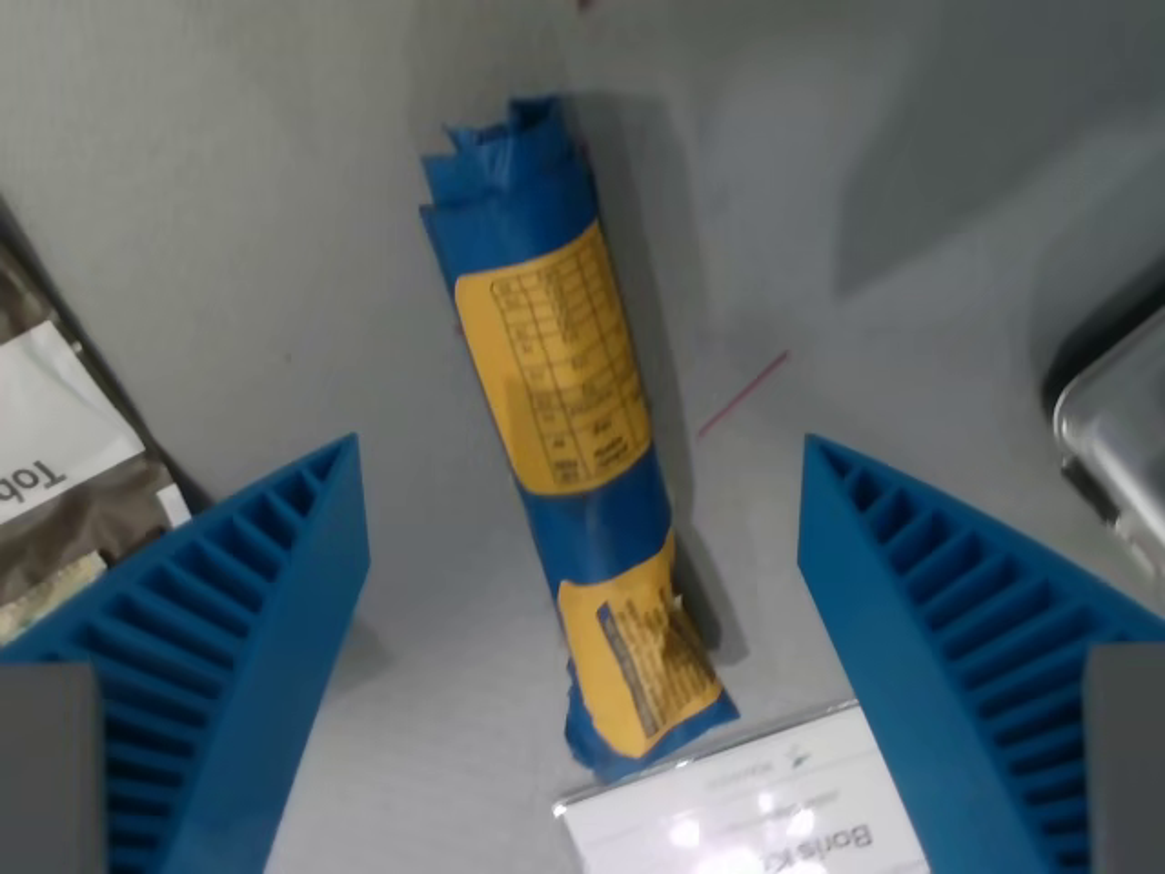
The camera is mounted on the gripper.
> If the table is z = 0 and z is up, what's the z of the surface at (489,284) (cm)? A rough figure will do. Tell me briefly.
It's 3 centimetres up.
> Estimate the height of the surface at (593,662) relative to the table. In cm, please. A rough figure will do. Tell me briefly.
Its height is 3 centimetres.
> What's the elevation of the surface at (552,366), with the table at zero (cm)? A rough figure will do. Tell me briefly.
It's 3 centimetres up.
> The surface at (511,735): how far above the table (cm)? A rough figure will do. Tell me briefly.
Its height is 0 centimetres.
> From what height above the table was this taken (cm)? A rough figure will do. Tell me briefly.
The camera is at 24 centimetres.
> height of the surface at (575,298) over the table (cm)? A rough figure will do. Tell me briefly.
It's 3 centimetres up.
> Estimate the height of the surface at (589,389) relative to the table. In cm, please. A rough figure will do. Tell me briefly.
It's 3 centimetres up.
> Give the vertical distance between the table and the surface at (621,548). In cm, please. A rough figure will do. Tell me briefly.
Its height is 3 centimetres.
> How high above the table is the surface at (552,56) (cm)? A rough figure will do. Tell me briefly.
It's 0 centimetres up.
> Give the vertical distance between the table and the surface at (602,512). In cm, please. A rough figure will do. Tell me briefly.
Its height is 3 centimetres.
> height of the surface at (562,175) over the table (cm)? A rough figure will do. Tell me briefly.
Its height is 3 centimetres.
